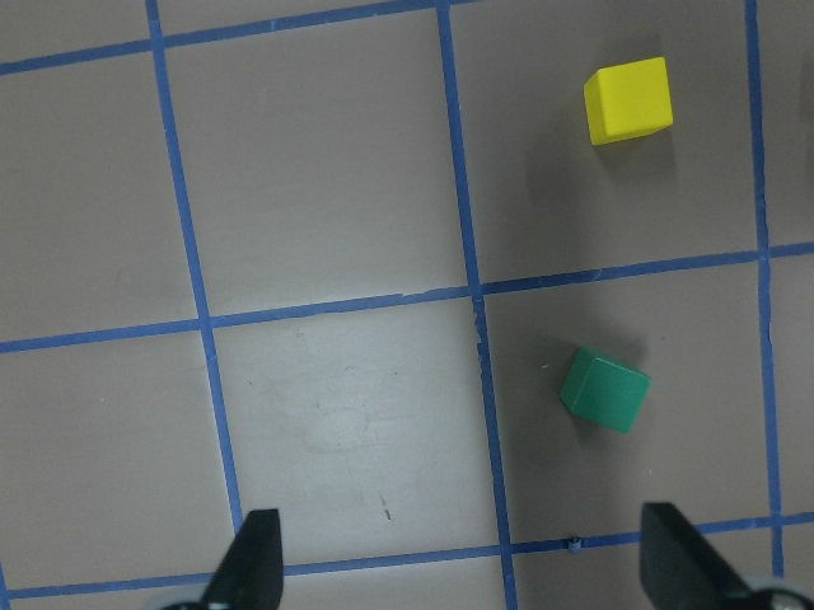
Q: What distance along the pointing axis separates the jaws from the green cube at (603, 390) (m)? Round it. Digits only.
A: 0.30
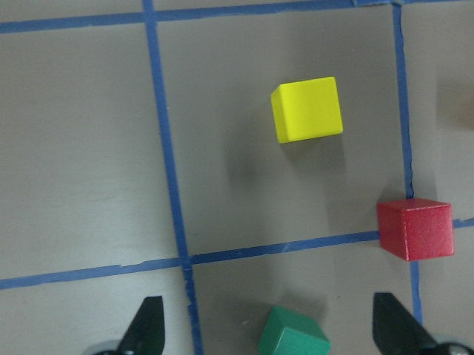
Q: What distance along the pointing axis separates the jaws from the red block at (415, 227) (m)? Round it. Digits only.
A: 0.16
